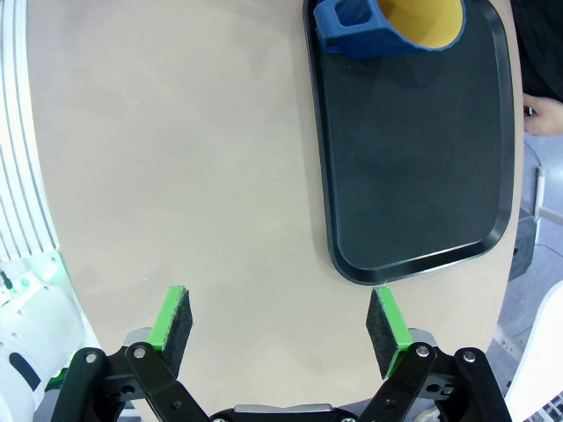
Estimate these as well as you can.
Depth-wise, of the spot at (163, 249) and the spot at (447, 40), the nearer is the spot at (447, 40).
The scene depth at the spot at (85, 107) is 26.0 cm.
The distance from the camera to the spot at (176, 112) is 27.7 cm.
Along the camera's viewing axis, the spot at (364, 374) is 41.5 cm out.
The camera is separated from the spot at (434, 354) by 8.5 cm.
The spot at (307, 353) has a depth from the camera of 38.5 cm.
